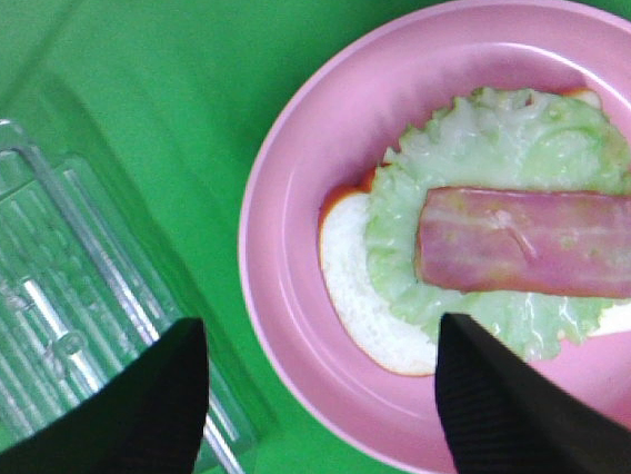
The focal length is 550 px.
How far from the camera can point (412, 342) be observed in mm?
248

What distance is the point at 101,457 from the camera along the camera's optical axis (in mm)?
70

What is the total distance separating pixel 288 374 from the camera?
0.817 feet

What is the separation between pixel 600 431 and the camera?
0.249 feet

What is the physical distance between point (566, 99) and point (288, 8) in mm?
125

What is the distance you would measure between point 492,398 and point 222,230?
19.5 centimetres

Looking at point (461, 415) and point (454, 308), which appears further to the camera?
point (454, 308)

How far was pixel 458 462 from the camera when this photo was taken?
0.359 ft

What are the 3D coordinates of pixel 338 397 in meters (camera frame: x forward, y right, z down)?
(0.260, 0.011, 0.075)

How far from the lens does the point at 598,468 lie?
0.066 meters

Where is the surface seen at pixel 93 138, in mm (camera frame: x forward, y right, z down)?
(265, -107, -48)

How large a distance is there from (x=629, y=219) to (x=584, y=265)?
0.025 metres

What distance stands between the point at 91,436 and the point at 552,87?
0.708 feet

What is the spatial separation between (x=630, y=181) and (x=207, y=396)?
190 millimetres

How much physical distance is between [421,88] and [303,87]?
0.053m

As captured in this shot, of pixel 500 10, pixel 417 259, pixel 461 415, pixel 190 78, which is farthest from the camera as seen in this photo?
pixel 190 78

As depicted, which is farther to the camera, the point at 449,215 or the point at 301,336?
the point at 301,336

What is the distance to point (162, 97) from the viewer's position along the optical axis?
258 mm

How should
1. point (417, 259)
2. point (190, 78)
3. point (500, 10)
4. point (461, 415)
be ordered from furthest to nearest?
point (190, 78) → point (417, 259) → point (500, 10) → point (461, 415)

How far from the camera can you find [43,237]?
0.278 meters

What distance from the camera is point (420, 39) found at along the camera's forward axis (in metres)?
0.219

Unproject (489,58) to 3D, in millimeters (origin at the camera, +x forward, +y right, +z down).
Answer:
(225, 72, -74)

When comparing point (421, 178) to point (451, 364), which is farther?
point (421, 178)
